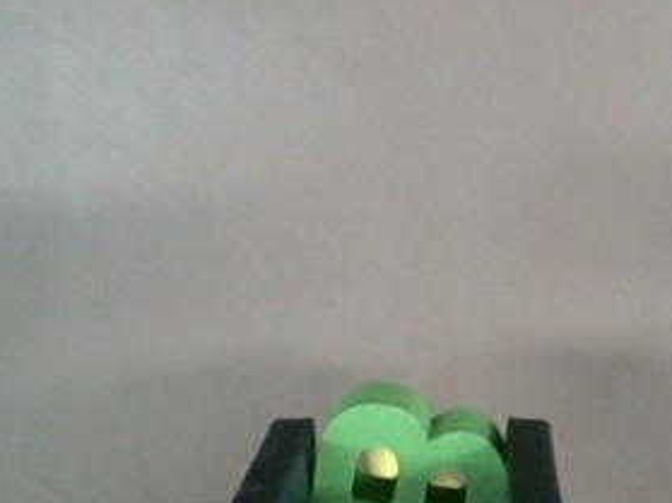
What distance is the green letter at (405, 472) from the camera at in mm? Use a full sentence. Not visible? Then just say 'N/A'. In this image, the depth of the green letter at (405, 472) is roughly 154 mm.
